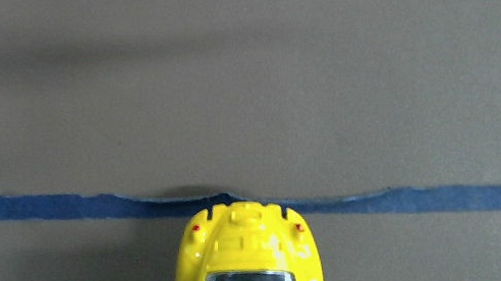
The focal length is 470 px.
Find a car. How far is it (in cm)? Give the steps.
Location: (248, 276)
Edge pixels: (176, 268), (321, 268)
Apparent span = 321 - 176 = 145 px
Real span ≈ 4.3 cm
Depth = focal length × real span / apparent span = 470 × 4.3 / 145 = 13.9 cm
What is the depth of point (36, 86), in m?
0.198
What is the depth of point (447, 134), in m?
0.183
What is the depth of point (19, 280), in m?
0.190
